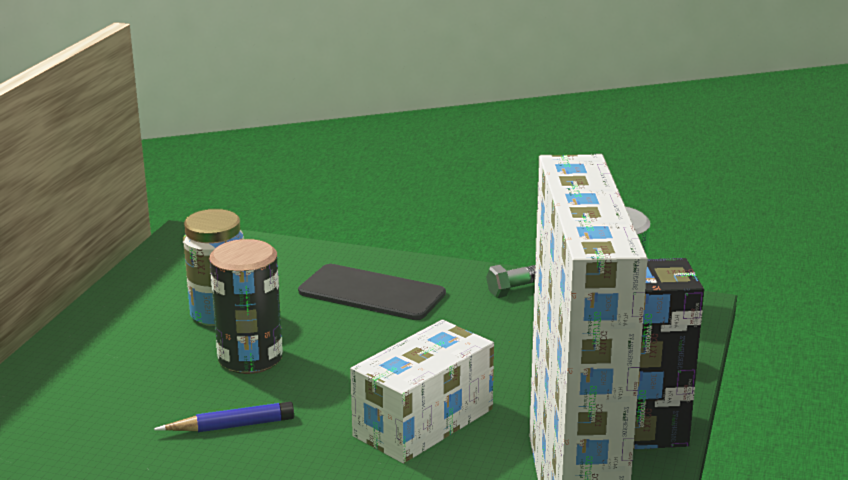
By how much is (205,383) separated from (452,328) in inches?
10.08

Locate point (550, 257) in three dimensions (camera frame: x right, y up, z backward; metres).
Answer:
(0.100, -0.014, -1.054)

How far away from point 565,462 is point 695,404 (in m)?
0.315

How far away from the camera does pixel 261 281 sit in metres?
1.294

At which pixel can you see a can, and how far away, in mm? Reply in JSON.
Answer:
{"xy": [246, 305], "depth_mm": 1298}

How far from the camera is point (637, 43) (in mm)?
4054

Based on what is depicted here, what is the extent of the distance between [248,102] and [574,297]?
2.912 meters

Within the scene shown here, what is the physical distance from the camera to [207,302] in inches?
55.35

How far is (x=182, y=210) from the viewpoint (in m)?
3.270

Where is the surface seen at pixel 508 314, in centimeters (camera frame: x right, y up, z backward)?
(9.2, -8.1, -144.6)

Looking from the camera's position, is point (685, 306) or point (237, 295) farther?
point (237, 295)

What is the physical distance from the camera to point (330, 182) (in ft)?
11.243

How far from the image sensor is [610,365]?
0.971 metres

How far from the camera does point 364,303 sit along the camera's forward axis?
1.454 meters

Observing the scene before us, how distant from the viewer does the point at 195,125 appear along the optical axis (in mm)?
3743

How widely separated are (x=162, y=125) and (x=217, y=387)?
2.503m

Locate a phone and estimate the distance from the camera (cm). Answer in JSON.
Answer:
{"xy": [372, 291], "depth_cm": 147.9}

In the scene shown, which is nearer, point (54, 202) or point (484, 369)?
point (484, 369)

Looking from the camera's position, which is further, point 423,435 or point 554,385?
point 423,435
